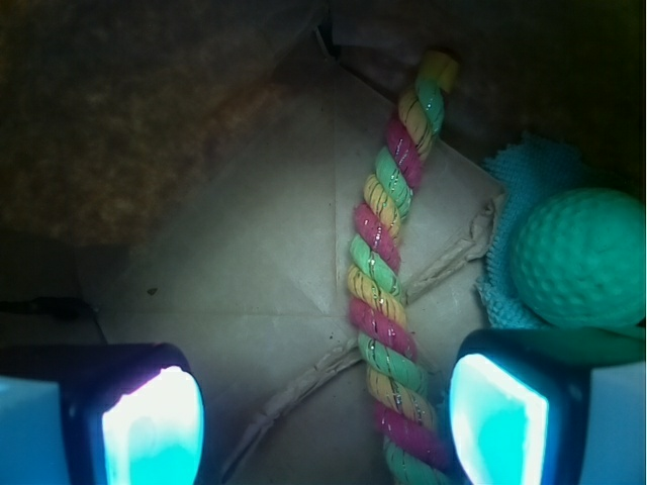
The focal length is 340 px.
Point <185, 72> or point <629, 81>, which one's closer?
Point <629, 81> is closer.
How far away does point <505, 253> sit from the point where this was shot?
Close to 10.8 centimeters.
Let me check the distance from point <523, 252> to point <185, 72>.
They're about 11.7 centimeters apart.
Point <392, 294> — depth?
About 11.1 centimeters.
